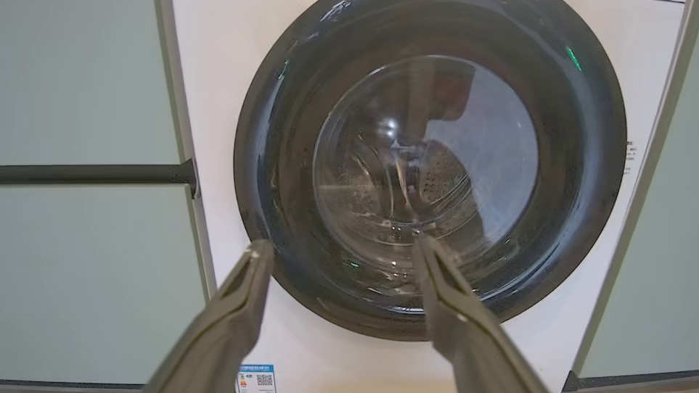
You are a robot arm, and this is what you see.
Prompt: Between the point at (10, 354) and the point at (231, 101), what's closest to the camera?
(a) the point at (10, 354) (b) the point at (231, 101)
Response: b

Prompt: Depth ordering question: the point at (117, 61) in front of the point at (56, 241) relative to the camera?
(a) Yes (b) No
Response: a

Prompt: How far does the point at (176, 186) lie from the point of view of this shot?
(a) 36.9in (b) 4.7in (c) 18.6in (d) 9.4in
Response: c

Prompt: Need depth of the point at (9, 104) from the camera.
(a) 16.9in (b) 31.0in (c) 56.9in
Response: a

Prompt: Tell me the distance between the camera and the point at (249, 192).
(a) 8.1in (b) 17.4in (c) 37.3in
Response: b

